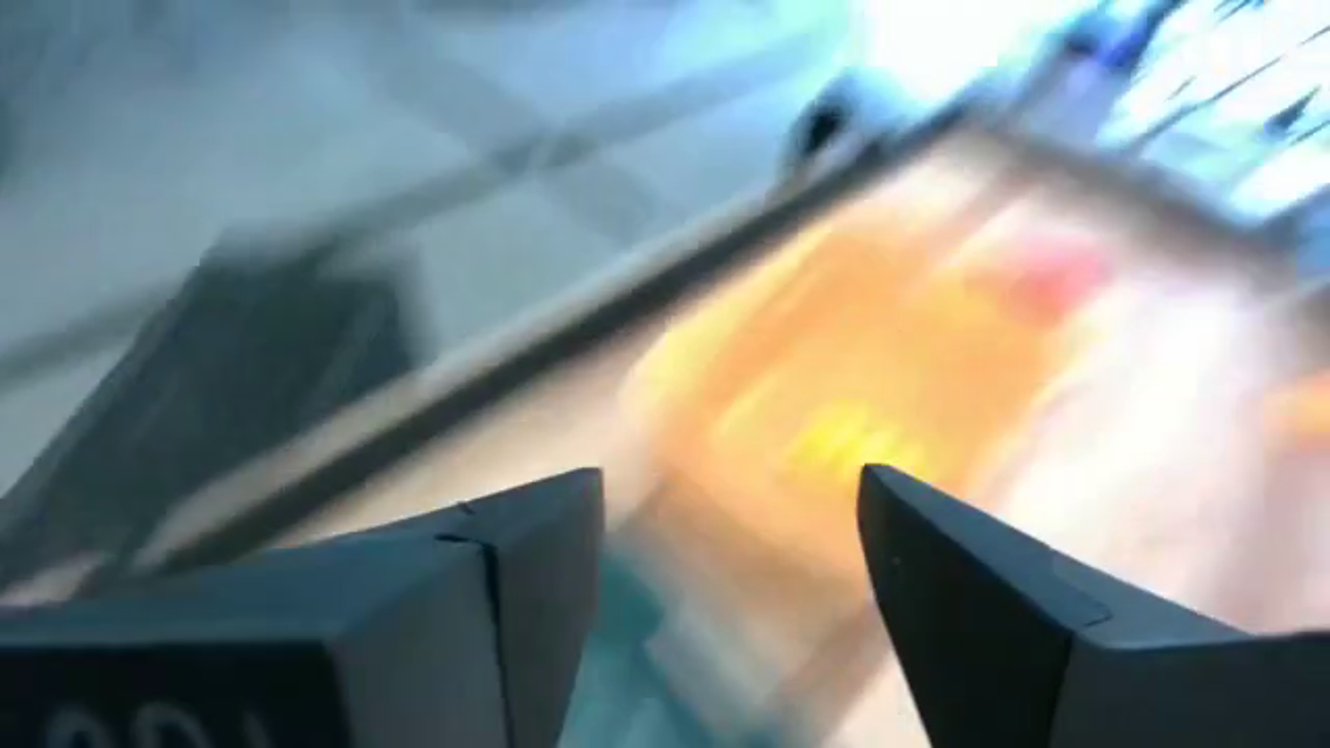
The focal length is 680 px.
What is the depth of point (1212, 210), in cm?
57.3
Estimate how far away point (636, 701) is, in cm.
27.3
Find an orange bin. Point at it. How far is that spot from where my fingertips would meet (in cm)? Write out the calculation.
Where the fingertips would meet: pixel (734, 498), depth: about 11.0 cm
Orange bin: pixel (875, 354), depth: about 41.5 cm
Forward = object depth - fingertip depth = 41.5 - 11.0 = 30.5 cm
Right of the fingertips: about 11.6 cm
Down from the fingertips: about -3.5 cm
Total distance = sqrt(forward^2 + right^2 + down^2) = sqrt(30.5^2 + 11.6^2 + (-3.5)^2) = 32.8 cm
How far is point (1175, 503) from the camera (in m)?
0.370
